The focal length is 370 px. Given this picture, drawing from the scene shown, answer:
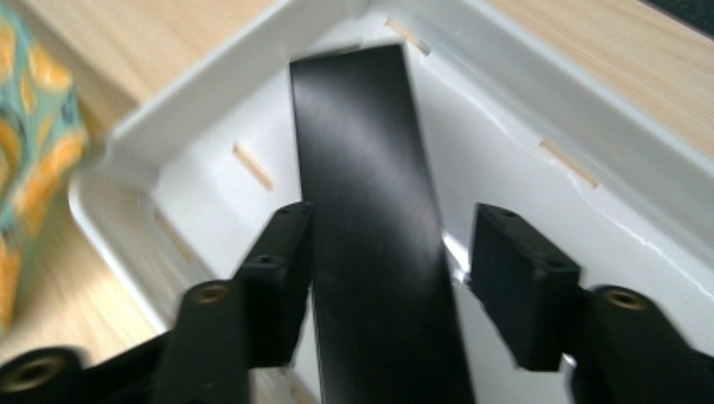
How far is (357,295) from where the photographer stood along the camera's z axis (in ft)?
0.430

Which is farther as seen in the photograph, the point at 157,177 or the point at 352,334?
the point at 157,177

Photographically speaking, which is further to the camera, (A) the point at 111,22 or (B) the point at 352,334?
(A) the point at 111,22

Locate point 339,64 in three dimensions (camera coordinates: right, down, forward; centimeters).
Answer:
(-0.7, -5.6, 15.0)

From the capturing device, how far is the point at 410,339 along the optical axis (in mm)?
126

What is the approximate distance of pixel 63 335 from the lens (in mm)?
184

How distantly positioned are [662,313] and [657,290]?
0.449 feet

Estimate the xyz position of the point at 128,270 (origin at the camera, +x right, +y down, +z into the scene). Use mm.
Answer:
(-97, 29, 155)

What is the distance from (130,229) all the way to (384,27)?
18.0cm

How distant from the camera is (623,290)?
6.8 cm

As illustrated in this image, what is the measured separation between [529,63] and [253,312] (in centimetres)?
17.1

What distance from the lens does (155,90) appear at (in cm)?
22.1

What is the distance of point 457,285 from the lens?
0.176 metres

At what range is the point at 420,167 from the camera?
13.8 cm

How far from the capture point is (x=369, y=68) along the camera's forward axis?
0.148 m

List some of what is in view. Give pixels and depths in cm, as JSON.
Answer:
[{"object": "tray", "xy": [209, 93], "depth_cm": 18.9}, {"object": "black box", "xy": [371, 169], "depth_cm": 14.0}]

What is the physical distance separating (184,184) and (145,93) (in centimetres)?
6.9

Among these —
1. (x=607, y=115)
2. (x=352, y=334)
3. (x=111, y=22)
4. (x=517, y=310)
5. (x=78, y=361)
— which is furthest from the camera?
(x=111, y=22)
